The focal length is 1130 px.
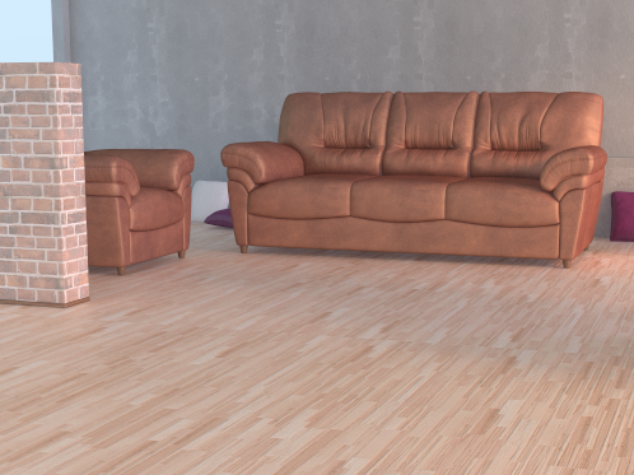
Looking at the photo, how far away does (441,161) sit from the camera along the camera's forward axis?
6877mm

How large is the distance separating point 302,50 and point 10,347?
463cm

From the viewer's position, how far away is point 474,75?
7907 millimetres

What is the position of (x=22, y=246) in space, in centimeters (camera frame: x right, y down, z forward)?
(-129, 4, 502)

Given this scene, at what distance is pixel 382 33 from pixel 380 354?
178 inches

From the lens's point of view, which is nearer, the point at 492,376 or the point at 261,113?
the point at 492,376

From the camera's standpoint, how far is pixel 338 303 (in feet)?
16.6

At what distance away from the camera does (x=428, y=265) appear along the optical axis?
625cm

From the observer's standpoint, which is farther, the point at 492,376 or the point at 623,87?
the point at 623,87

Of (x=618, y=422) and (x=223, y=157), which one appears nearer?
(x=618, y=422)

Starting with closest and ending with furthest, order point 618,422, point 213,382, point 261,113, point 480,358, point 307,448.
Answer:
point 307,448 < point 618,422 < point 213,382 < point 480,358 < point 261,113

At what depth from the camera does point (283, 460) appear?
2.82 meters

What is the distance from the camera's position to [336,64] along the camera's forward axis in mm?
8248

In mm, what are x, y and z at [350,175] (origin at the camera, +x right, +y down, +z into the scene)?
(208, -379, 6908)

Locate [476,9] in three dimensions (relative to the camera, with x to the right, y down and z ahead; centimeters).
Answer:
(111, -158, 785)

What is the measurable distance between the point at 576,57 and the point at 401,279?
2.73 meters

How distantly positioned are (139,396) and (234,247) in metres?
3.63

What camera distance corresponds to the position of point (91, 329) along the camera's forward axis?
14.8 ft

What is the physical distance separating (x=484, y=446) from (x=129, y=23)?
654 centimetres

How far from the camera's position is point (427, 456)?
9.31ft

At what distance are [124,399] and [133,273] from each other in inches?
103

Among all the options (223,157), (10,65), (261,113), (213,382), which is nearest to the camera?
(213,382)

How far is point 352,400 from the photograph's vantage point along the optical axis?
3387 mm
